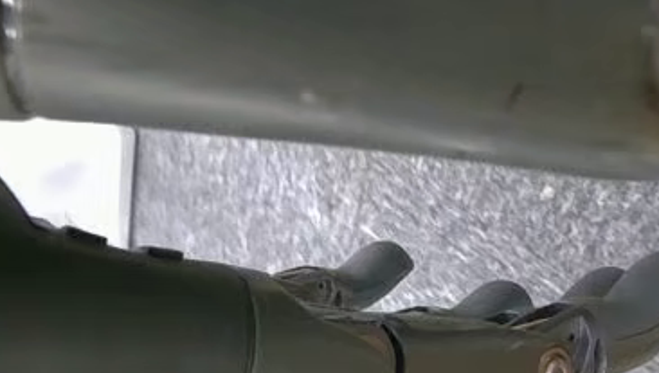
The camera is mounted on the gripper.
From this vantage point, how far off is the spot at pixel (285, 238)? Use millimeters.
Estimated at 1524 millimeters.
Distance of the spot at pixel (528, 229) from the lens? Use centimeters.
Approximately 103.3 centimeters.
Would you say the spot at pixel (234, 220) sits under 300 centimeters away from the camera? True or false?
true
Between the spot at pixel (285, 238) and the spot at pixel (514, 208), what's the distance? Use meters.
Just about 0.588 meters.
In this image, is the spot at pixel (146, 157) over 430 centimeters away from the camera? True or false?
false
